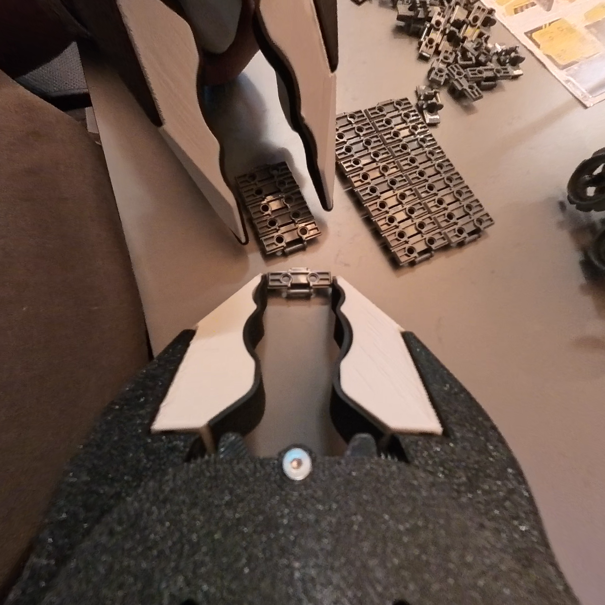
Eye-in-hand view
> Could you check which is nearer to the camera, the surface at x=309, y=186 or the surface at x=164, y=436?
The surface at x=164, y=436
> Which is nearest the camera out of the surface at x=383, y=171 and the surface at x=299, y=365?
The surface at x=299, y=365
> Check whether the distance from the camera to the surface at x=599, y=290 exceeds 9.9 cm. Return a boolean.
True
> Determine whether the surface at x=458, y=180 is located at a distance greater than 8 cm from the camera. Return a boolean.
True
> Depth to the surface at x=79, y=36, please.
18.8 cm
